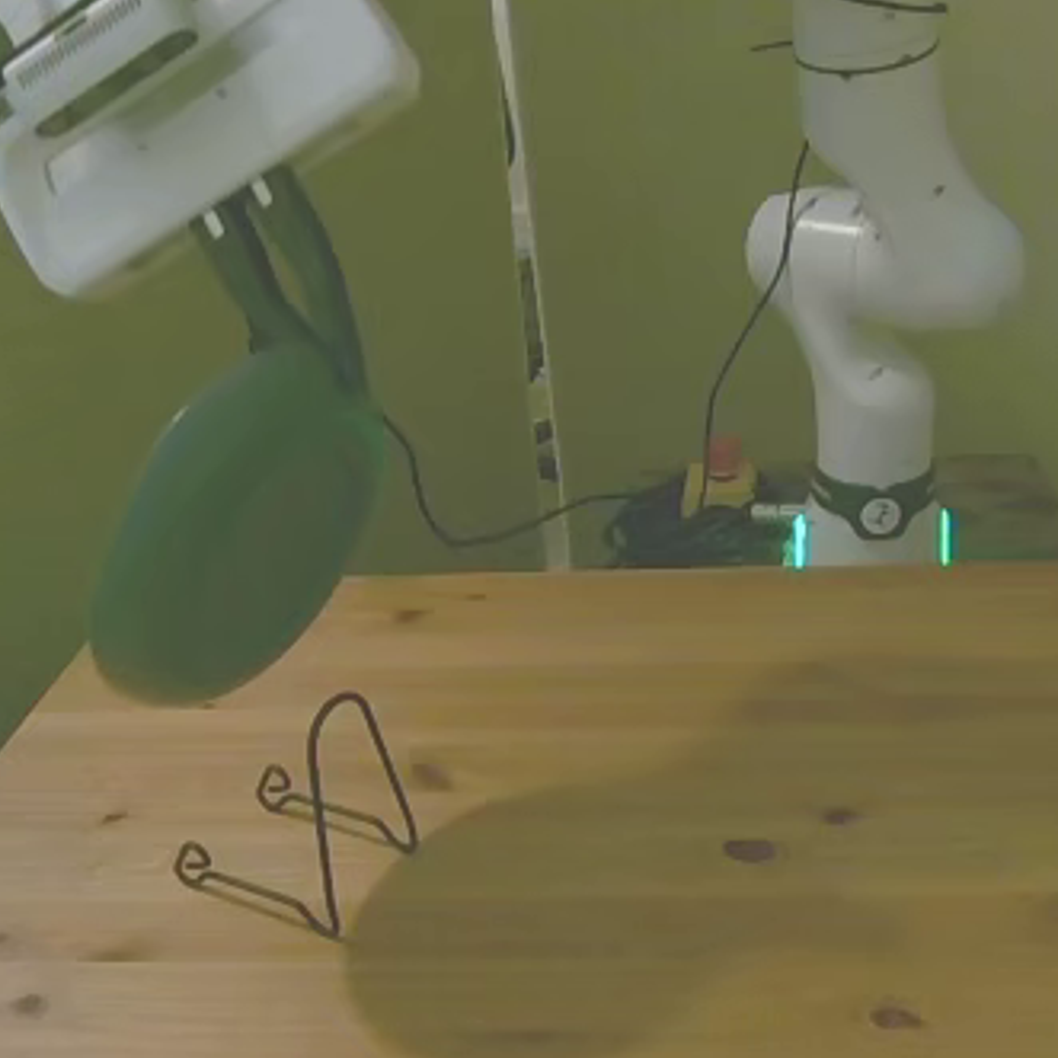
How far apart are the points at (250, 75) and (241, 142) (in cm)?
2.8
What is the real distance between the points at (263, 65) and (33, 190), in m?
0.12
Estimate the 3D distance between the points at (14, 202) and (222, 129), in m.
0.10
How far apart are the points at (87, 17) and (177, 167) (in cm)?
6.5
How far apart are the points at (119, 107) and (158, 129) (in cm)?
2.1
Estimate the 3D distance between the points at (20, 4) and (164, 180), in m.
0.08
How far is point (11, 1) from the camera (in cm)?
52.2
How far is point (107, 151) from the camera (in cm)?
55.2
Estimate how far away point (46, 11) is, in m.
0.52
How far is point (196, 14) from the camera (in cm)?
53.2
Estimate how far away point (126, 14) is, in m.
0.52
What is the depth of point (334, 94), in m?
0.53
